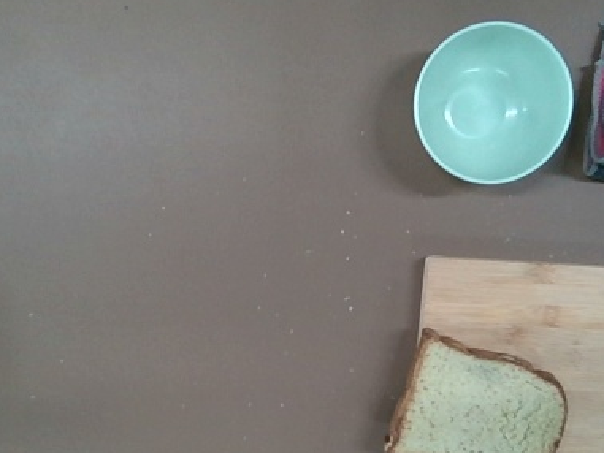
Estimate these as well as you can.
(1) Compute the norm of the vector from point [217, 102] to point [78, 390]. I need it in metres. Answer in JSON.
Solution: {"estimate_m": 0.291}
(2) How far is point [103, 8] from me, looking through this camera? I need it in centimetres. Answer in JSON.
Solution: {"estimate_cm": 53.3}
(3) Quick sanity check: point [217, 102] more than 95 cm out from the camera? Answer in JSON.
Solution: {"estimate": false}
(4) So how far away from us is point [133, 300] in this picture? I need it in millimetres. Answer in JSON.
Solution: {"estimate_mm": 547}
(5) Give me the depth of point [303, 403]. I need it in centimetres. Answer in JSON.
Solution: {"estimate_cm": 54.9}
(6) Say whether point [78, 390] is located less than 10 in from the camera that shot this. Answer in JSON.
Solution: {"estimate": false}
